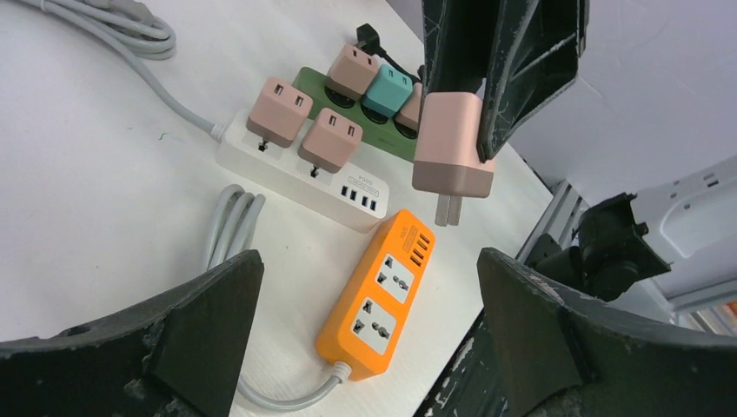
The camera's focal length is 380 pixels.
Q: If I'm looking through this camera, how far away is the white strip at column 295, row 174? I need it in centimetres. Use a full sentence.
A: Looking through the camera, the white strip at column 295, row 174 is about 32.3 cm away.
Q: I want to know how far the point at column 634, row 72 is from the camera. I need it in centimetres. Use a full sentence.
A: The camera sees the point at column 634, row 72 at a depth of 58.5 cm.
Q: Not the pixel distance, the real one: how far is the point at column 240, row 301 from the white strip at column 295, row 174? I need it in centimetres. Use a full sentence.
A: The segment joining the point at column 240, row 301 and the white strip at column 295, row 174 has a length of 20.8 cm.
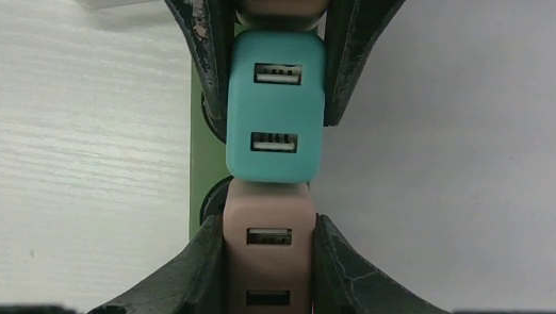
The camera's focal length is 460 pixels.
Q: If I'm looking through this camera, how far away is the point at column 205, row 304? I need it in centimetres. Use a full sentence.
A: Looking through the camera, the point at column 205, row 304 is about 8.4 cm away.
Q: I want to know how far the pink-brown plug at column 267, row 277 is from the camera. I need it in centimetres. Use a full sentence.
A: The camera sees the pink-brown plug at column 267, row 277 at a depth of 12.8 cm.
Q: Not the pixel distance, the real one: how far is the pink-brown plug at column 267, row 277 from the point at column 193, row 291? I need it in centimetres. Use a full sentence.
A: The segment joining the pink-brown plug at column 267, row 277 and the point at column 193, row 291 has a length of 4.6 cm.
